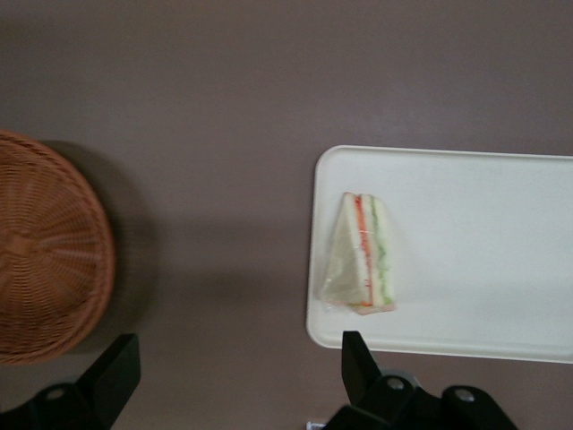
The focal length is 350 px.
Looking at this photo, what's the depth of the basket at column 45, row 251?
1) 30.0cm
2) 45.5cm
2)
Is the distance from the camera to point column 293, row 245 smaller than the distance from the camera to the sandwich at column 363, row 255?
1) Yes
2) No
2)
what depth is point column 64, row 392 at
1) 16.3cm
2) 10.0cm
2)
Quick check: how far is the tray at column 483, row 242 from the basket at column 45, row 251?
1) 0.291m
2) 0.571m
2)
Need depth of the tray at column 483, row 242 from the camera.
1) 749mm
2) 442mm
2)
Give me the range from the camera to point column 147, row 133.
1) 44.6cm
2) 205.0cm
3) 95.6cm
1)
